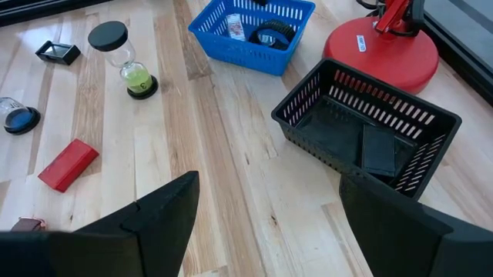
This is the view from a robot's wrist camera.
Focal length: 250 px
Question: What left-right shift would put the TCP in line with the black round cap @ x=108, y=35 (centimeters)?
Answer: left: 17.4cm

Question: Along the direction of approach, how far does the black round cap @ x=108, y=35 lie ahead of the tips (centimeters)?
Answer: 22.2cm

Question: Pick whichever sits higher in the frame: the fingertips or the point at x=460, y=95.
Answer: the point at x=460, y=95

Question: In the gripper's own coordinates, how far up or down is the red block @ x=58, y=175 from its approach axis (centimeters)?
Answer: down: 9.0cm

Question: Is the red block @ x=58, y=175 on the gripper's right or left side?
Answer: left

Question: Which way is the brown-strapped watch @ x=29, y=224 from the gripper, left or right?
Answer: left

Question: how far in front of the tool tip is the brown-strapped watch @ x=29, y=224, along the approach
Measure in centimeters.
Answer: 11.9cm

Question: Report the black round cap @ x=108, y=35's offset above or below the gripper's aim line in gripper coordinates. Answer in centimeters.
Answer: up: 6.8cm

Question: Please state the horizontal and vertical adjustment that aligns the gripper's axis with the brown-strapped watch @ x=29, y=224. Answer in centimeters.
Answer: left: 24.2cm, down: 12.1cm

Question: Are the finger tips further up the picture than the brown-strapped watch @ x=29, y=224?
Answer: yes

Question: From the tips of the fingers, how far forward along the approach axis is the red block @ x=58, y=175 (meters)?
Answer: 0.168m

